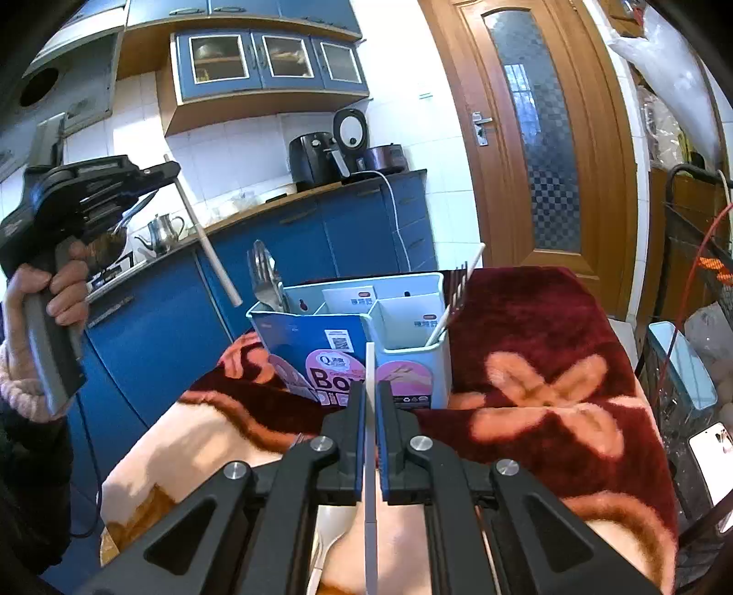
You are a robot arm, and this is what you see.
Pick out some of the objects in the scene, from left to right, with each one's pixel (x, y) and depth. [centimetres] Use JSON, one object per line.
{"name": "silver metal kettle", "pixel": [163, 237], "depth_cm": 85.9}
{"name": "metal fork", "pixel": [264, 289], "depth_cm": 29.4}
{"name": "metal fork", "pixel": [276, 278], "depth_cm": 30.4}
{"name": "light blue plastic container", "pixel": [304, 300], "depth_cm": 30.8}
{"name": "black air fryer", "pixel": [313, 163], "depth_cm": 110.0}
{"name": "white spoon", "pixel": [332, 522], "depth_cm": 16.3}
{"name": "light blue utensil box", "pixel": [398, 314], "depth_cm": 27.0}

